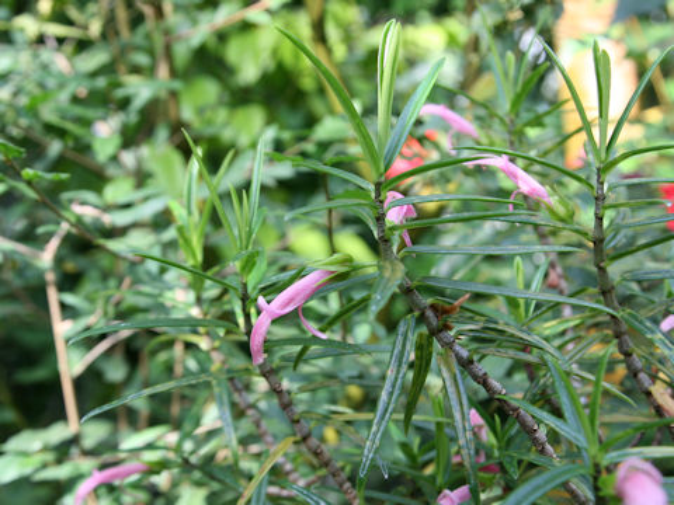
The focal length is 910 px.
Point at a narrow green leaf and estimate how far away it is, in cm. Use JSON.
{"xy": [510, 292], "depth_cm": 29.8}
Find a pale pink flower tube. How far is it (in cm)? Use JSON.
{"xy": [285, 307], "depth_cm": 30.5}
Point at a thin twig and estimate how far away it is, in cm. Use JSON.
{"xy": [59, 330], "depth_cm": 59.3}
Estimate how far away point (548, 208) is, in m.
0.341
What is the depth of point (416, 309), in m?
0.306
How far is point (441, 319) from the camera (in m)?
0.308
